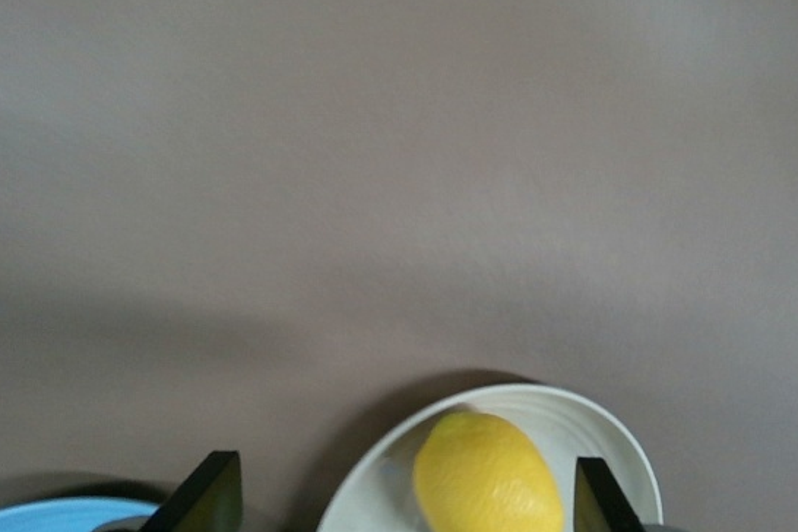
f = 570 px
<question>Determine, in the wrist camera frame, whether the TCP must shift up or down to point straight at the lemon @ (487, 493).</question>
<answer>Down</answer>
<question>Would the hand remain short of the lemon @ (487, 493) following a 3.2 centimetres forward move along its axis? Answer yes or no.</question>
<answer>Yes</answer>
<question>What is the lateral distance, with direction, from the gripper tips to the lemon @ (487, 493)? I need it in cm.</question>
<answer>Right: 2.8 centimetres</answer>
